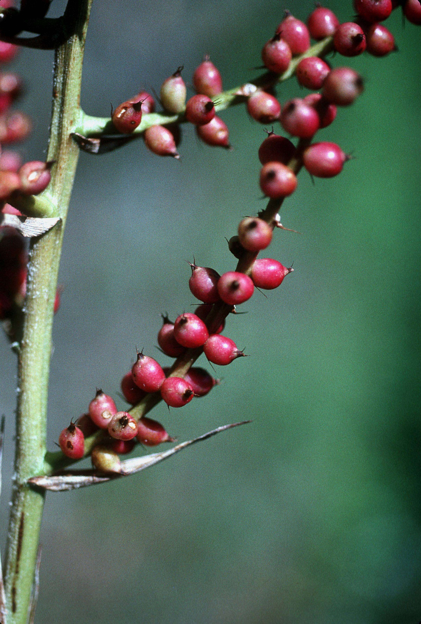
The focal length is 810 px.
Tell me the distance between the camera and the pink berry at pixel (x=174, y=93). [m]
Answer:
0.108
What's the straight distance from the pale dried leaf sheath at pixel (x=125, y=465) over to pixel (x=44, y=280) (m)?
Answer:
0.028
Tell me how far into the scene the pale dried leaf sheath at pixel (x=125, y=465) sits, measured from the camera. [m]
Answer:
0.110
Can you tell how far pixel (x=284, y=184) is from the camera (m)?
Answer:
0.089
